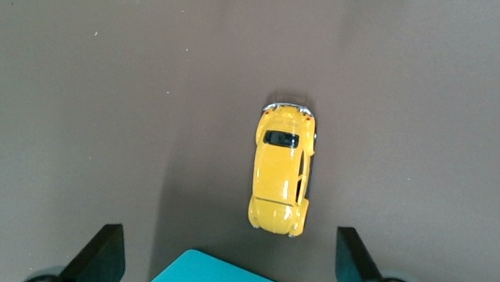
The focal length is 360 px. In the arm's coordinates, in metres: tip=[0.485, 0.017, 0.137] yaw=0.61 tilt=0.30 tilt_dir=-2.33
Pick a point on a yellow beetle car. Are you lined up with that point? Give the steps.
Yellow beetle car: at (285, 136)
Spot straight below the gripper: (283, 158)
Gap right in the image ≈ 0.000 m
Gap up in the image ≈ 0.016 m
Image right, in the arm's axes = (cos(yaw), sin(yaw)) = (cos(0.61), sin(0.61)) = (0.820, 0.573)
Image up, in the arm's axes = (-sin(yaw), cos(yaw)) = (-0.573, 0.820)
Move = gap right · image right + gap up · image up = 0.000 · (0.820, 0.573) + 0.016 · (-0.573, 0.820) = (-0.009, 0.013) m
Target = tip + move = (0.485, 0.017) + (-0.009, 0.013) = (0.476, 0.030) m
Length of the move = √((-0.009)² + 0.013²) = 0.016 m
Lined up (within 0.02 m)? 0.016 < 0.02, so yes
